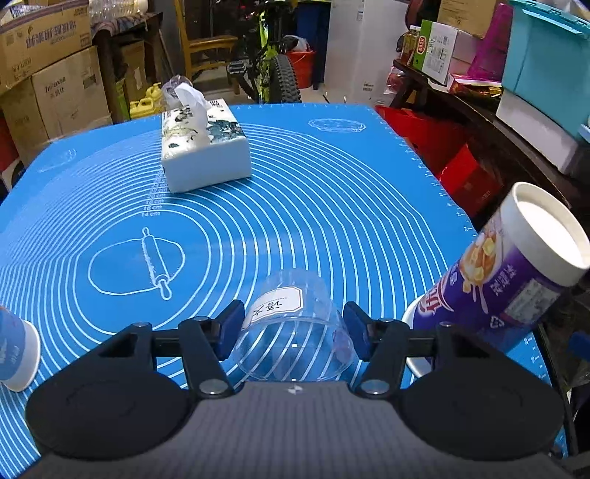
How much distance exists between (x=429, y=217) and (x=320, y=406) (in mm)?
248

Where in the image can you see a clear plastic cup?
(291, 332)

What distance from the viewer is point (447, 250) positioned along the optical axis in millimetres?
226

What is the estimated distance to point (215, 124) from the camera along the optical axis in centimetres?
25.4

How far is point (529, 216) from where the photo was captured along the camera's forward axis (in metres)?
0.081

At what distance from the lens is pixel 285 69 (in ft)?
1.912

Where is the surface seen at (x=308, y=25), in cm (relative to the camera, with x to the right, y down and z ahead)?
(9.3, -156.8, 155.5)

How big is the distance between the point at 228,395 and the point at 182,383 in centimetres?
11.3

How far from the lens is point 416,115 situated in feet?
2.791

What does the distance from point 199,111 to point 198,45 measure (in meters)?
1.682

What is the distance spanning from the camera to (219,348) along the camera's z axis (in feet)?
0.313

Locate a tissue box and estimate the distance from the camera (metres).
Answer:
(203, 155), 0.240 metres

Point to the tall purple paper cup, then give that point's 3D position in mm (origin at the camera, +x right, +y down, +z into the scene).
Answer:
[505,273], at (87, 14, 89)

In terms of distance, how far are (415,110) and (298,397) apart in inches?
46.08

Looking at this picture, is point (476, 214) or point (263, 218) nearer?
point (263, 218)

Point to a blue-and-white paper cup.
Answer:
(15, 350)

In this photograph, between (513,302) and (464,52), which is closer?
(513,302)

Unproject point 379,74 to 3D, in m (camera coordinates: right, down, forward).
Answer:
(0.397, -0.781, 1.089)

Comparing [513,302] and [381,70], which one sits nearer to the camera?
[513,302]

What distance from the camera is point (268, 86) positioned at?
0.722m

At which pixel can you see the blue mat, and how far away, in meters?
(295, 192), 0.269 meters

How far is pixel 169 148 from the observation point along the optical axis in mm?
231
